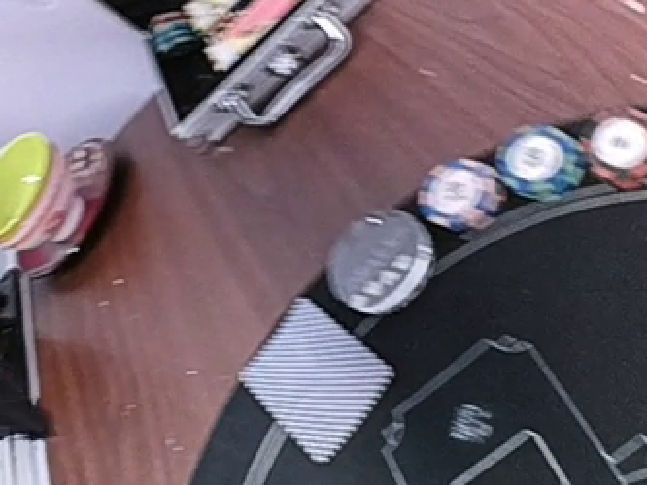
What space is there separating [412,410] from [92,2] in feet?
1.762

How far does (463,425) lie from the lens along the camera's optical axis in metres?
0.297

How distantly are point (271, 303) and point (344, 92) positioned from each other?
0.162 m

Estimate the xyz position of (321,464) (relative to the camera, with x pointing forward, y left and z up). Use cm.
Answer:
(33.1, -0.1, -11.5)

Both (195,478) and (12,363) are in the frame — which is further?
(12,363)

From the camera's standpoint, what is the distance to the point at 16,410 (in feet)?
0.565

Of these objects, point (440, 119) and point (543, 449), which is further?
point (440, 119)

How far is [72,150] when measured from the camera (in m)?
0.656

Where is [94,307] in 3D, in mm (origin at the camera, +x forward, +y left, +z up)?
(530, 192, -56)

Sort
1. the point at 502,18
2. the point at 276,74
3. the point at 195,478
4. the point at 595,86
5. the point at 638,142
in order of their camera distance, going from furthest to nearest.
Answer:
the point at 276,74 > the point at 502,18 > the point at 195,478 > the point at 595,86 > the point at 638,142

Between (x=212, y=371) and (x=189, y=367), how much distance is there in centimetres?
2.3

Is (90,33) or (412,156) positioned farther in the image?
(90,33)

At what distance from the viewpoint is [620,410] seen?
0.841 feet

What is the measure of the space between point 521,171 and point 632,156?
0.194ft

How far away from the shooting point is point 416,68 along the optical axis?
1.407ft

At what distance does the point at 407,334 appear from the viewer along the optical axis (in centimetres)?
33.9

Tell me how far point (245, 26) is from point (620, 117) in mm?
339

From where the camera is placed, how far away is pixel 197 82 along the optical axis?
21.60 inches

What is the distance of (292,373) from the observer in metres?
0.370

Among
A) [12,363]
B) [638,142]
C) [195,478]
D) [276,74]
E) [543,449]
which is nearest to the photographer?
[543,449]

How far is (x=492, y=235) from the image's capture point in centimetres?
33.4

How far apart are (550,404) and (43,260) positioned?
475mm

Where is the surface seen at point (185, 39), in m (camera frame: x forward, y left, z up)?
(0.589, 0.126, 0.191)
